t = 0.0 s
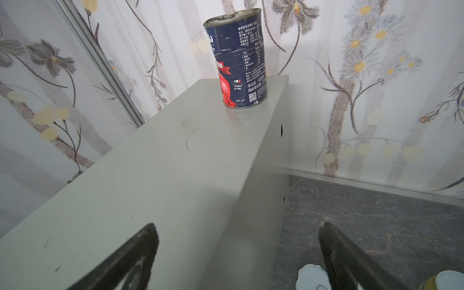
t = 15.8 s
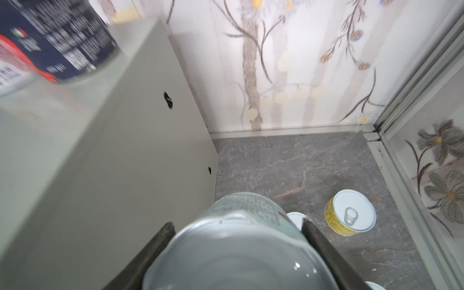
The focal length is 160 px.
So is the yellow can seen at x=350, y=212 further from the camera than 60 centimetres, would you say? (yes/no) No
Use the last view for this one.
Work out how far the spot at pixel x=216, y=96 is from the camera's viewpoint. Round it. About 47 centimetres
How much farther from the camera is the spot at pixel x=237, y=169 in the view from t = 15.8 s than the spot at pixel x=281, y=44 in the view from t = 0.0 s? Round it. 7 centimetres
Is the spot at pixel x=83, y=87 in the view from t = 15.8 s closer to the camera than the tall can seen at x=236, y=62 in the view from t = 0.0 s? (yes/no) Yes
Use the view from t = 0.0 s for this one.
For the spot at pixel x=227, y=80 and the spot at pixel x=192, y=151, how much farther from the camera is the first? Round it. About 3 centimetres
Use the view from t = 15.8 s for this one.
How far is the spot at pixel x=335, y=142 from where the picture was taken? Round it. About 48 centimetres
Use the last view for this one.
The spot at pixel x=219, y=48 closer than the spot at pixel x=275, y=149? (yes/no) Yes
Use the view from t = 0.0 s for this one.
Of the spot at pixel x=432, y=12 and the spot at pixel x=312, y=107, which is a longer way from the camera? The spot at pixel x=312, y=107
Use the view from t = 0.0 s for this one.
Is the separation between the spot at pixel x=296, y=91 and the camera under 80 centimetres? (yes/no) Yes
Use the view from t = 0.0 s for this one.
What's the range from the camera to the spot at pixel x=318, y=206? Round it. About 47 centimetres
